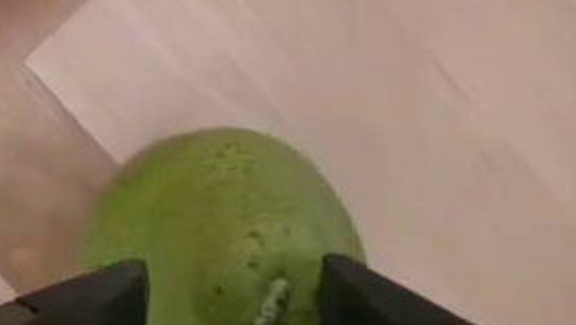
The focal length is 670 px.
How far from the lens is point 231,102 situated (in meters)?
0.199

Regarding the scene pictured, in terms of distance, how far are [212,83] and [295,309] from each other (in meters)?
0.102

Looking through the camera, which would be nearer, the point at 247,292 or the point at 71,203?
the point at 247,292

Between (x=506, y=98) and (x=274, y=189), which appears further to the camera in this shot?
(x=506, y=98)

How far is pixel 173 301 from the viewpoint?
0.364 feet

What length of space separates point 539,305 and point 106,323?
0.170 m

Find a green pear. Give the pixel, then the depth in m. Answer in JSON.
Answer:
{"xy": [218, 292], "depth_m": 0.107}

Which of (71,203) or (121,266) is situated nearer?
(121,266)

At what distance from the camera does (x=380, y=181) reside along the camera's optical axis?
8.20 inches

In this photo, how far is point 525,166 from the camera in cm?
21.9

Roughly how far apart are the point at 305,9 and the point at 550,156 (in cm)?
8.6

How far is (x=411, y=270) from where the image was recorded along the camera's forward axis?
20.9cm

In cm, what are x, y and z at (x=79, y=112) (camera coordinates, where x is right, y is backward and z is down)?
(-6.0, -18.8, -1.4)

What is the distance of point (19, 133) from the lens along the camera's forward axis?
0.184m

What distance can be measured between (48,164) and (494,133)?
0.435 ft

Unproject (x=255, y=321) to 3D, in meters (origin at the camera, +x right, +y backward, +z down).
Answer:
(-0.005, -0.106, 0.025)

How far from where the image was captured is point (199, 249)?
0.111 m

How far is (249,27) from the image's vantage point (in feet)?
0.662
